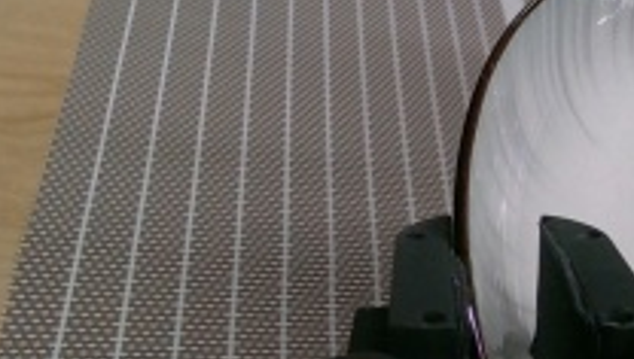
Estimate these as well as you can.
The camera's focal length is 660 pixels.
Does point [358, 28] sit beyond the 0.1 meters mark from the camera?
Yep
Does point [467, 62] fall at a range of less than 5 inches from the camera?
Nope
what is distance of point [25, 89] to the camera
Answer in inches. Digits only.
8.1
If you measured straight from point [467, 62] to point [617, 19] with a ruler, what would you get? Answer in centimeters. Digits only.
9.7
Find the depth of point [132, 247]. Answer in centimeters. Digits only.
18.1
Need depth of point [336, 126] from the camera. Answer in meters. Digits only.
0.219
